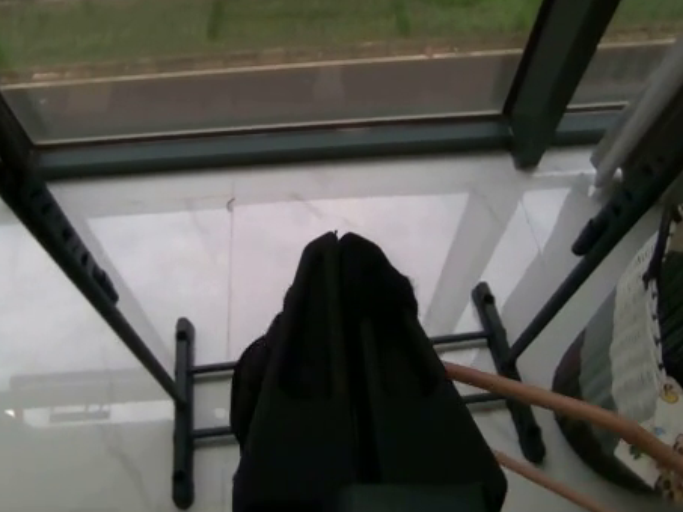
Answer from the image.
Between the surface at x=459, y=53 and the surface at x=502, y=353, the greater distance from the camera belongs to the surface at x=459, y=53.
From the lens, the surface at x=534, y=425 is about 1.03m away.
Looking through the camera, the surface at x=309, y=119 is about 1.43m away.
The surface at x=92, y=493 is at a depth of 0.93m.
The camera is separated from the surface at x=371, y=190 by 1.40m.
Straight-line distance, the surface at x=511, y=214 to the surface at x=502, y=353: 0.44m.
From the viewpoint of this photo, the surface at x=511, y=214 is 1.38m away.
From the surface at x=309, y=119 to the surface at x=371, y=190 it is 0.28m.
